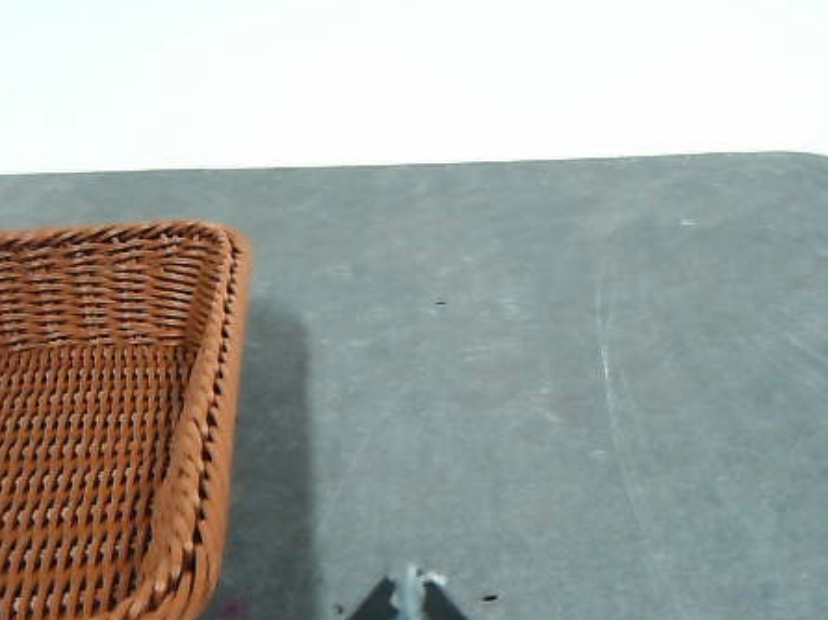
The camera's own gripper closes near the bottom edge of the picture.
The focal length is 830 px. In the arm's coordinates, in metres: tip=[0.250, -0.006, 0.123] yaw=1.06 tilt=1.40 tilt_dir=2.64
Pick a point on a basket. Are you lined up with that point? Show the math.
Basket: pixel (23, 405)
Going straight down, the gripper lands: below the image
Gap right in the image ≈ -0.175 m
Gap up in the image ≈ 0.225 m
Image right, in the arm's axes = (cos(yaw), sin(yaw)) = (cos(1.06), sin(1.06)) = (0.489, 0.872)
Image up, in the arm's axes = (-sin(yaw), cos(yaw)) = (-0.872, 0.489)
Move = gap right × image right + gap up × image up = -0.175 × (0.489, 0.872) + 0.225 × (-0.872, 0.489) = (-0.282, -0.043) m
Target = tip + move = (0.250, -0.006) + (-0.282, -0.043) = (-0.032, -0.049) m
Length of the move = √((-0.282)² + (-0.043)²) = 0.285 m
Lined up (within 0.02 m)? 0.285 ≥ 0.02, so no
